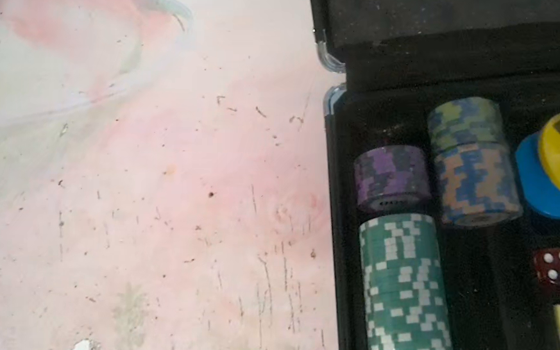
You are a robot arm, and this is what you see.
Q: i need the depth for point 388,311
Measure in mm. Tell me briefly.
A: Around 205 millimetres.
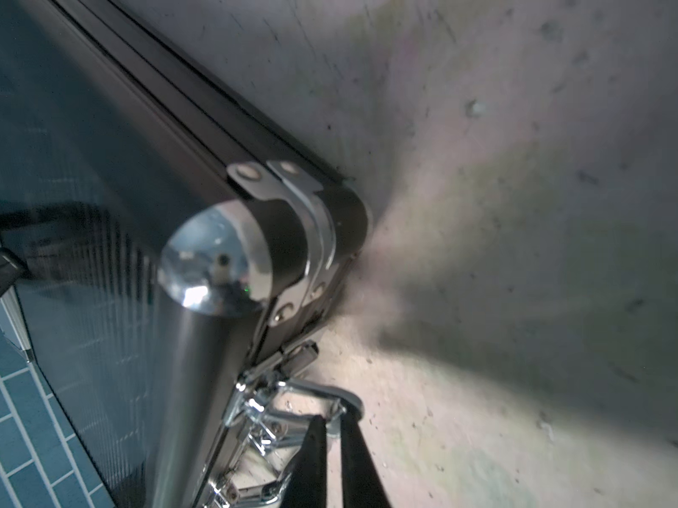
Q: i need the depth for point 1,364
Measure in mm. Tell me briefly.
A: Around 471 millimetres.
